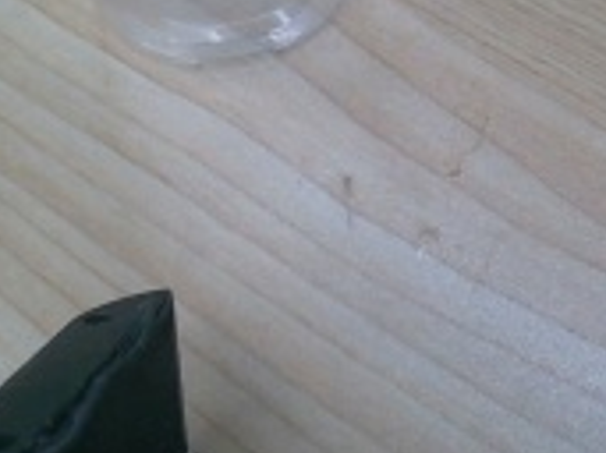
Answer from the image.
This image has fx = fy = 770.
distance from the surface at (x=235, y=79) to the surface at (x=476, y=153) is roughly 4 cm
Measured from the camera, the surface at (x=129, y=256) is 12 cm away.
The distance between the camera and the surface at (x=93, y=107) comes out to 14 cm.
